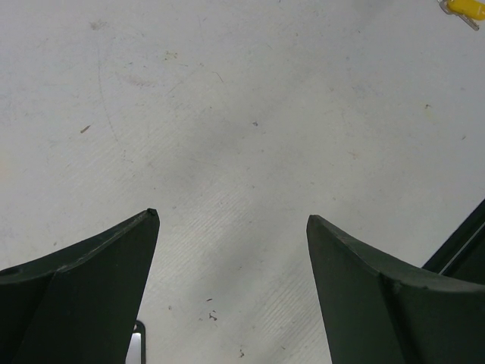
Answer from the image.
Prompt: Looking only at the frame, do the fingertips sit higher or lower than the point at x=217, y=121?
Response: lower

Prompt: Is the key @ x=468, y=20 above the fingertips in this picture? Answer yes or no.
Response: yes

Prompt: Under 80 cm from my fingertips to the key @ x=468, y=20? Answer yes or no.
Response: yes

